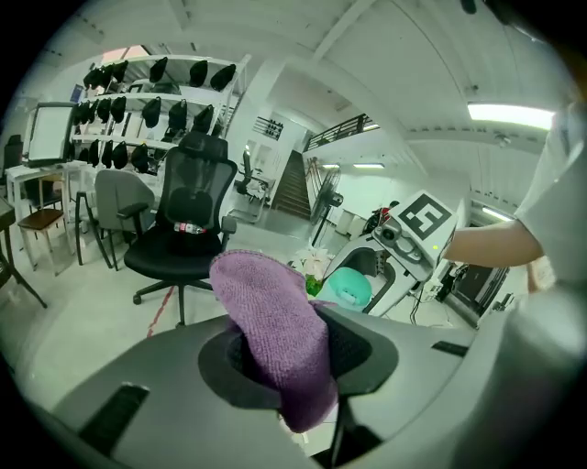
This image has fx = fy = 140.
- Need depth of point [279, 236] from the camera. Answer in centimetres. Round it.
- Roughly 209 centimetres
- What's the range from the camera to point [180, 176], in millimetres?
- Roughly 750 millimetres
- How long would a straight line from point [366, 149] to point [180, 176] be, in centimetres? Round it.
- Roughly 425 centimetres
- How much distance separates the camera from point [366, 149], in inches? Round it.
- Roughly 129 inches
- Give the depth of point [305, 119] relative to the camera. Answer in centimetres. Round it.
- Roughly 532 centimetres
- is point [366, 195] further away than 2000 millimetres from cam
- Yes
